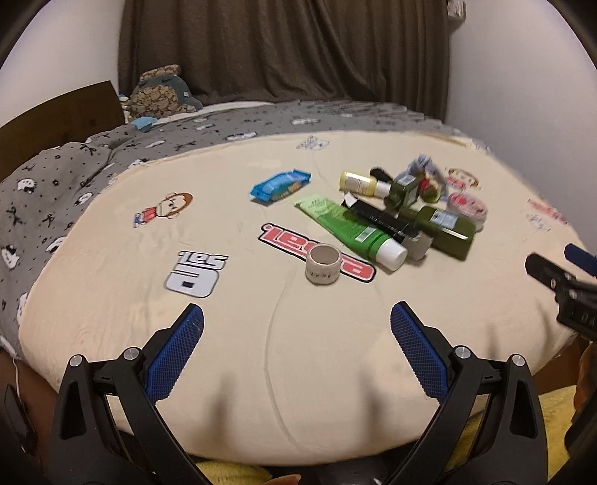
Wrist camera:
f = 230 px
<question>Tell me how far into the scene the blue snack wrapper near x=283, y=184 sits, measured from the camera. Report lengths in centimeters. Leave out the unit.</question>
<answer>33.4</answer>
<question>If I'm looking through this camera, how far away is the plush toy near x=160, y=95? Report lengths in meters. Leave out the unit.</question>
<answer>1.121</answer>
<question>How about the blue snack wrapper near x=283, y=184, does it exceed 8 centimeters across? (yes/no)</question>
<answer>no</answer>
